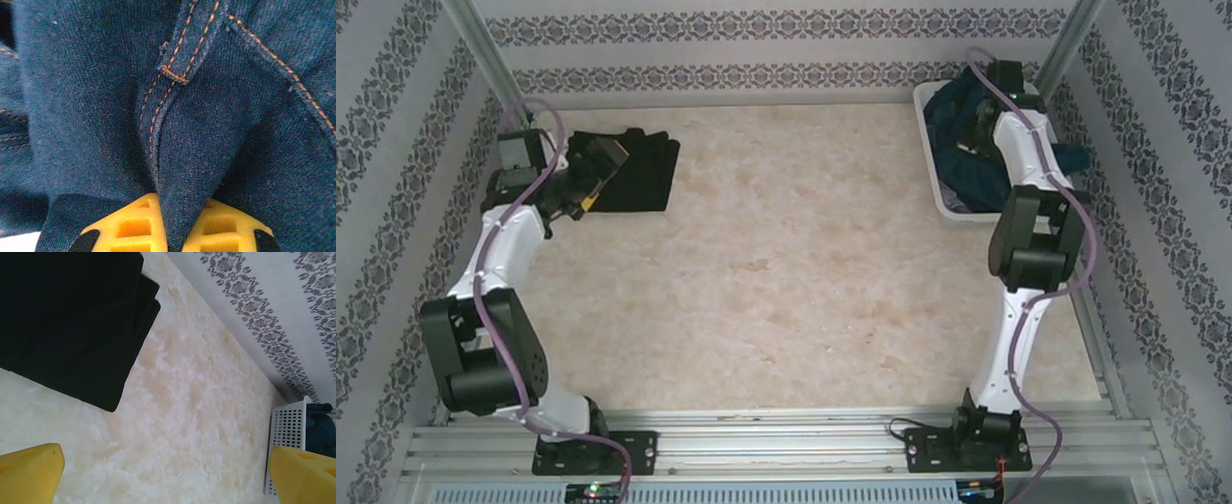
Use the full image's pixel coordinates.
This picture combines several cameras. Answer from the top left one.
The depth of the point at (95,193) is 0.09 m.
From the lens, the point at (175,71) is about 0.07 m away.
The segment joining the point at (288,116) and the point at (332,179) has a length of 0.03 m.
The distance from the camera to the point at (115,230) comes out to 0.06 m.
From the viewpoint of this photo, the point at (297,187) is 0.08 m away.
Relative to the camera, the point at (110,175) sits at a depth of 0.09 m.
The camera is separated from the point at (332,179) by 0.07 m.
